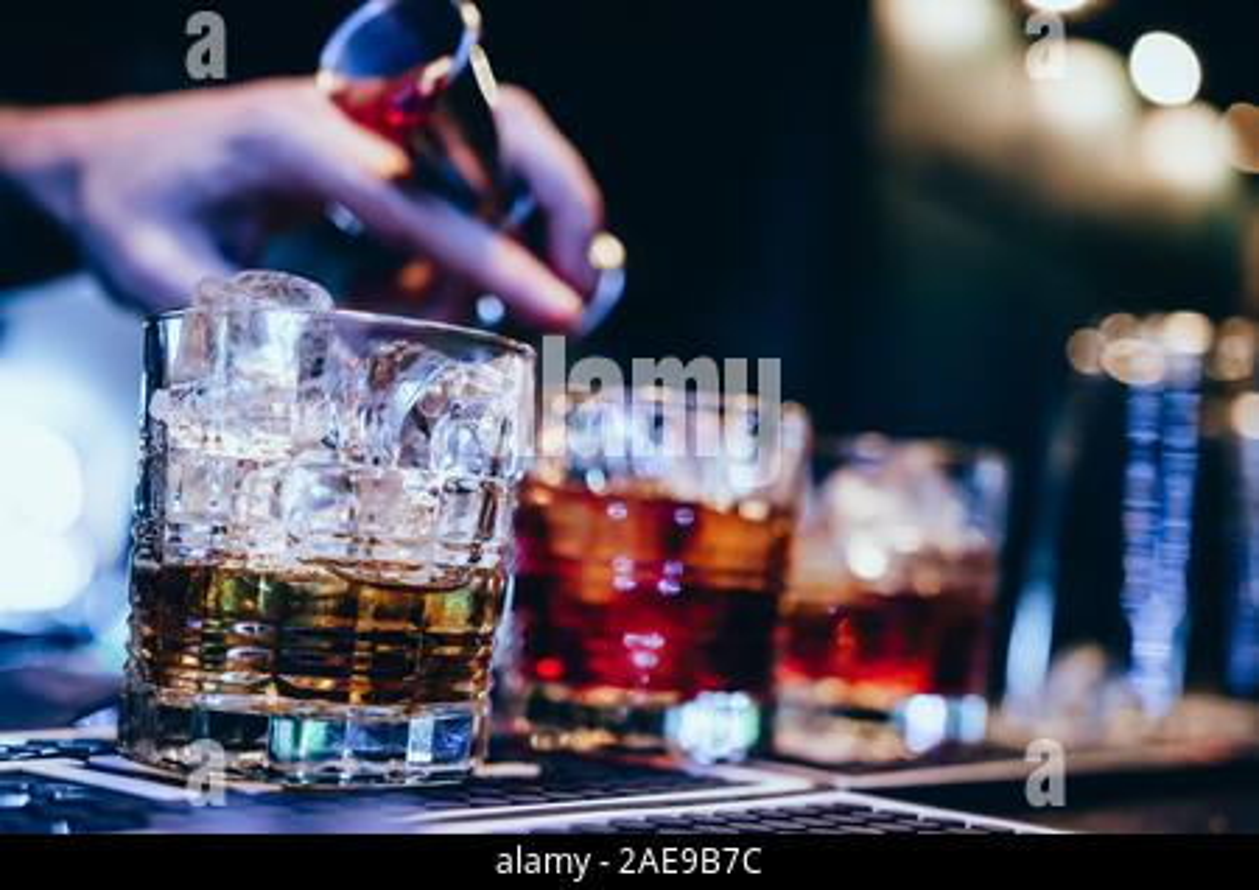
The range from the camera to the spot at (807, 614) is 77.7 cm.
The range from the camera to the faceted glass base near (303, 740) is 51.5 cm.
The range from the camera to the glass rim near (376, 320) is 51.9 cm.
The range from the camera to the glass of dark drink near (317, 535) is 51.8 cm.
